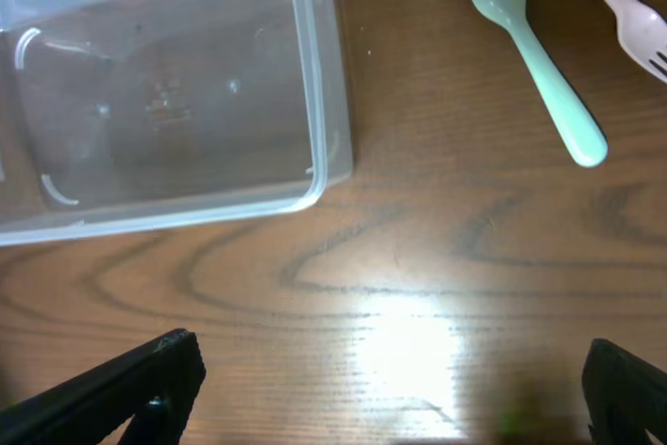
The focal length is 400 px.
How much should the hand move in the plane normal to the approach direction to point right at the mint-green spoon located at (561,100) (meters)?
Answer:
right 0.110 m, up 0.035 m
How far is the mint-green spoon located at (561,100) in front of your fingers, counting only the gripper's forward direction (meters)?
Answer:
0.193 m
